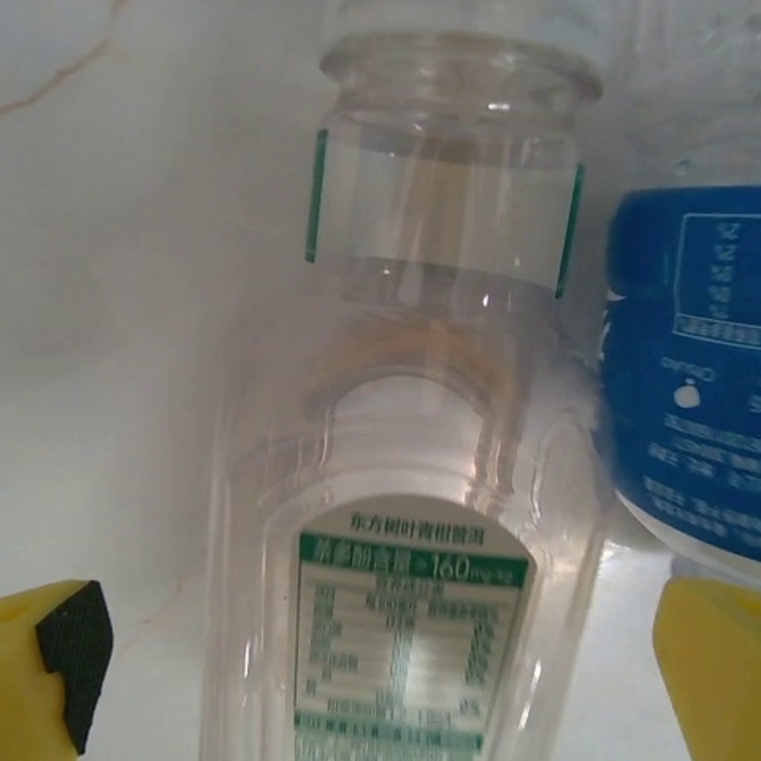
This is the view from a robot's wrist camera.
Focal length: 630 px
with the gripper stationary, does the Pocari bottle seen at <750, 397> need to move left to line up with it? (yes/no)
Answer:
Yes
which way does the green-label bottle seen at <409, 523> need to move to get to the Pocari bottle seen at <750, 397>? left or right?
Answer:
Right
which way does the Pocari bottle seen at <750, 397> move in the image to get to the green-label bottle seen at <409, 523>, up or down?
Answer:
Down
